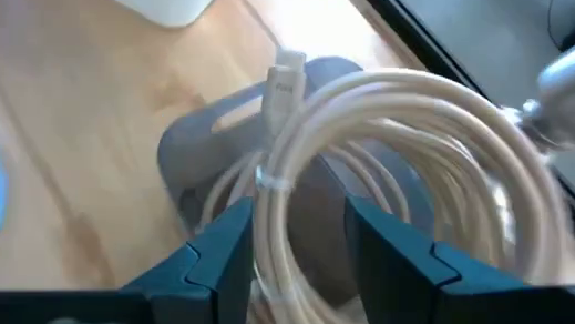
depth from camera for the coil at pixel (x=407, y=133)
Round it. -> 0.18 meters
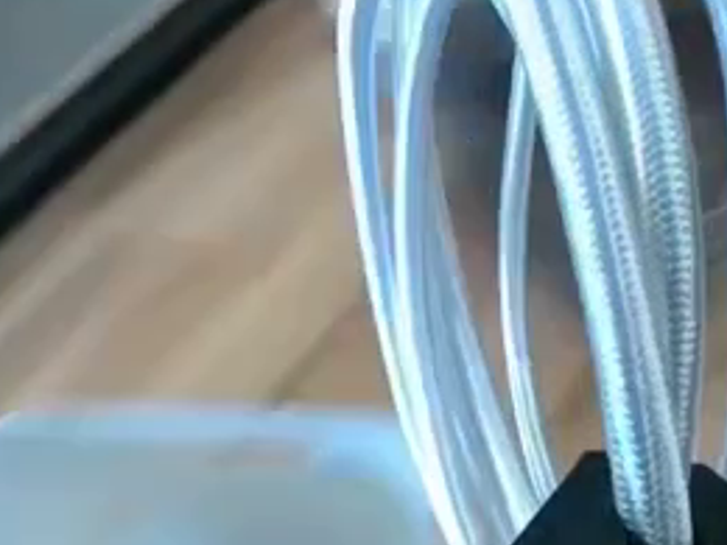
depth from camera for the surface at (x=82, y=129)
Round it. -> 0.43 meters
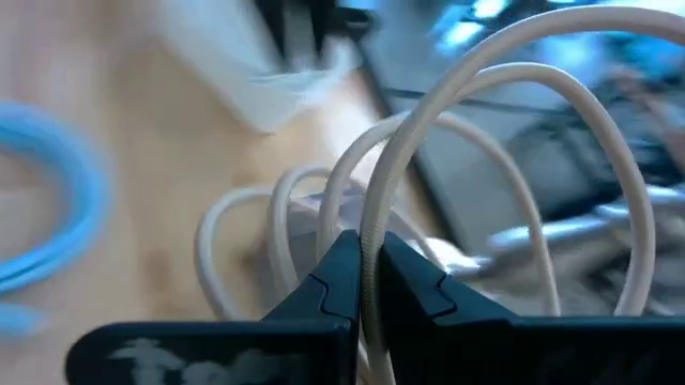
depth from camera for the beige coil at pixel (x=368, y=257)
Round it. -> 0.10 meters
